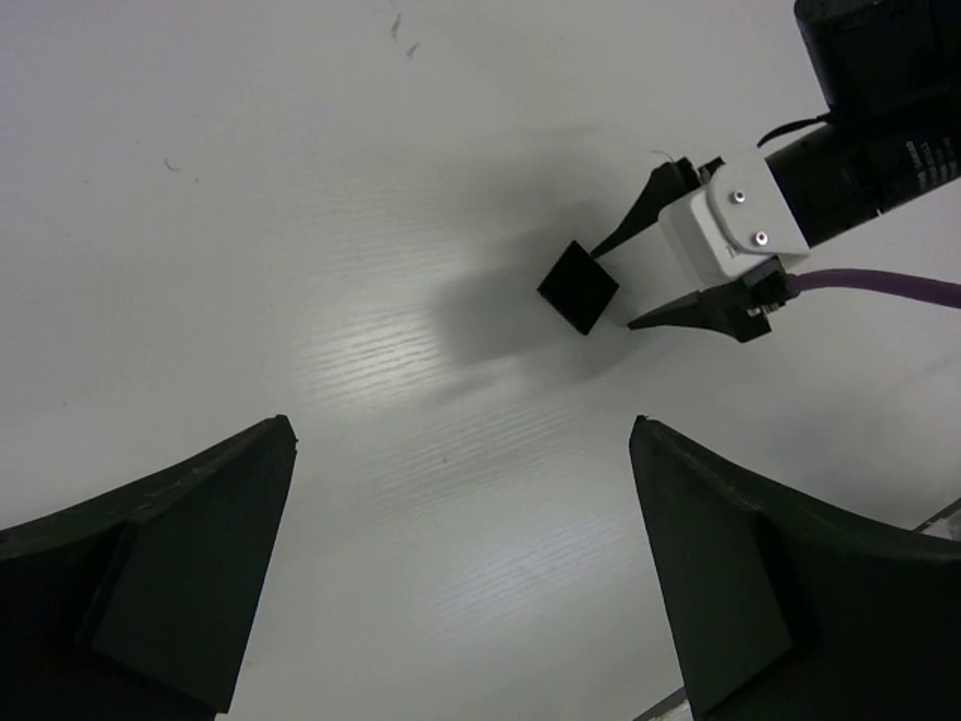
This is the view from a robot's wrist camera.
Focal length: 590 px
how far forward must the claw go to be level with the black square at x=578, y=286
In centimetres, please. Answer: 22.0
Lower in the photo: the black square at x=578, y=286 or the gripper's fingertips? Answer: the gripper's fingertips
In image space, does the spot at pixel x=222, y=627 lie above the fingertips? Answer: no
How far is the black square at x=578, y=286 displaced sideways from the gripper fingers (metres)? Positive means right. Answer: +0.073
